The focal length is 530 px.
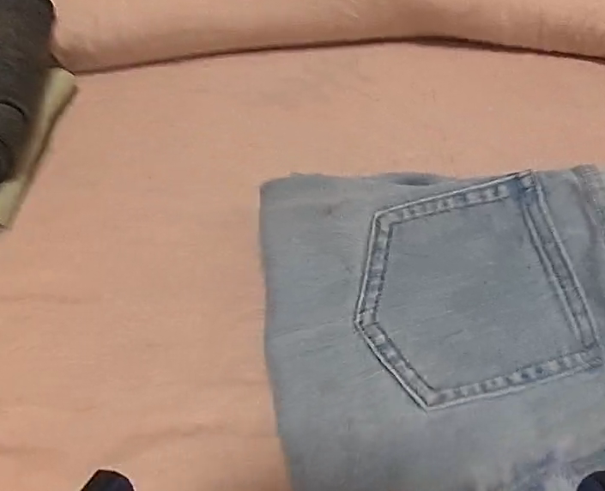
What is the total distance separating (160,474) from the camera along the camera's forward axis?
21.2cm

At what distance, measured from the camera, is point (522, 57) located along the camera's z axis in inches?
16.32

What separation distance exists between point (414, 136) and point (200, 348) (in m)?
0.203

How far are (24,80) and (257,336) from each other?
9.75 inches

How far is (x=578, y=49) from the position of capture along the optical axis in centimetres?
39.0

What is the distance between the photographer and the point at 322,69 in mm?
405

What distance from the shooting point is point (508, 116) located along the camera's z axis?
370mm

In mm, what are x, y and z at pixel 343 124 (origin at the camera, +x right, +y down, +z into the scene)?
(27, -84, 362)

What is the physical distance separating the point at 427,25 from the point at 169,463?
35.7 cm

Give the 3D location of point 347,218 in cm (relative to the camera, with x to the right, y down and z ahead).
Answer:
(2.4, -1.5, 28.9)

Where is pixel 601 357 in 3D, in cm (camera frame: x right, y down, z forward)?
(14.8, 5.2, 22.9)

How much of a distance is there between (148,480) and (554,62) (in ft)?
1.441

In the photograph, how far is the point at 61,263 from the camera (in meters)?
0.291

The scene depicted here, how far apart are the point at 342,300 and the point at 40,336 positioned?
16.3cm

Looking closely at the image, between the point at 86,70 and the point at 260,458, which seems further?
the point at 86,70

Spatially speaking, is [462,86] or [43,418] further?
[462,86]

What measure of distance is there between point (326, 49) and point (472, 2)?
12.4cm

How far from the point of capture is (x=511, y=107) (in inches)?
14.83

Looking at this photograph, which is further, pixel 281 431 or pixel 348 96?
pixel 348 96

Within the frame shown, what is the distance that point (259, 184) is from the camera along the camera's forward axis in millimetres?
326

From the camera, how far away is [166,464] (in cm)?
21.5
